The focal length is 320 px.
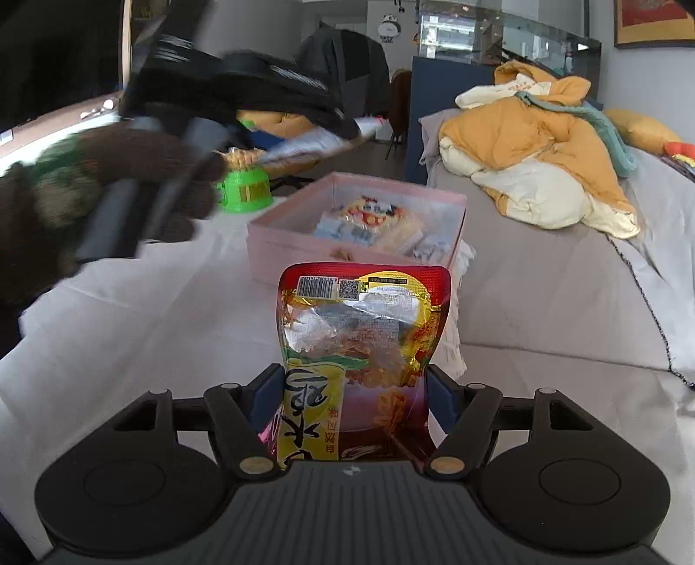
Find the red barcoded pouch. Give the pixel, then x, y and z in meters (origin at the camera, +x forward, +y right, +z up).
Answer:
(361, 330), at (0.116, 0.003, -0.013)

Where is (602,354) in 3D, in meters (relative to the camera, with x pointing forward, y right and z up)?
(0.377, 0.381, -0.092)

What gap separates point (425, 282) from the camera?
0.383ft

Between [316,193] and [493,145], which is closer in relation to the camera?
[316,193]

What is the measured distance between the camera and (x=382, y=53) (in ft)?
4.258

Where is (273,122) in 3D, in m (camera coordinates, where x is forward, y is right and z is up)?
(1.424, -0.394, 0.858)

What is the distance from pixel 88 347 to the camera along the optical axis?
242 millimetres

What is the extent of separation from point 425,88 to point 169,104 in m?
1.528

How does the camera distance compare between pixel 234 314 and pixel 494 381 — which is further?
pixel 494 381

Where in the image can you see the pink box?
(278, 226)

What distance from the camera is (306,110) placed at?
13.7cm

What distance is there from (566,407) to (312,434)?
8.9 centimetres

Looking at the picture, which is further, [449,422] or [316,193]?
[316,193]

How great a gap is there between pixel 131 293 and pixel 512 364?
471mm

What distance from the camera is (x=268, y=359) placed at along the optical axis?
0.826 ft

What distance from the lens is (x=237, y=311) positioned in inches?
11.78

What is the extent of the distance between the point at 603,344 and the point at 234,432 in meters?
0.532

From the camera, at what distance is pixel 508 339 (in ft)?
1.348

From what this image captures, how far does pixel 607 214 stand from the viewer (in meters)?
0.641
